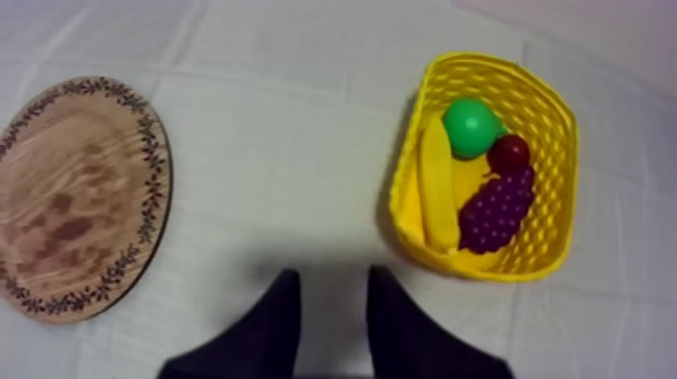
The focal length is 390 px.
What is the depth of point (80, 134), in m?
0.39
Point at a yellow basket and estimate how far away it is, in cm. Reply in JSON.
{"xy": [490, 62], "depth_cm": 36.1}
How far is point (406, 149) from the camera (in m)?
0.32
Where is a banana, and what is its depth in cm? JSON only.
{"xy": [437, 185], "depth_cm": 38.5}
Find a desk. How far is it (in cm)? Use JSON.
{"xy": [283, 132], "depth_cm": 41.9}
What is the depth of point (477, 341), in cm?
37.9
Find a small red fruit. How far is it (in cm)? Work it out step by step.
Position in the image: (510, 151)
Endpoints: (502, 136), (514, 171)
Size in pixels = √((514 − 502)² + (171 − 136)²) = 37 px
Real size ≈ 3.9 cm
Depth = focal length × real size ÷ size in pixels = 390 × 3.9 ÷ 37 = 41.1 cm
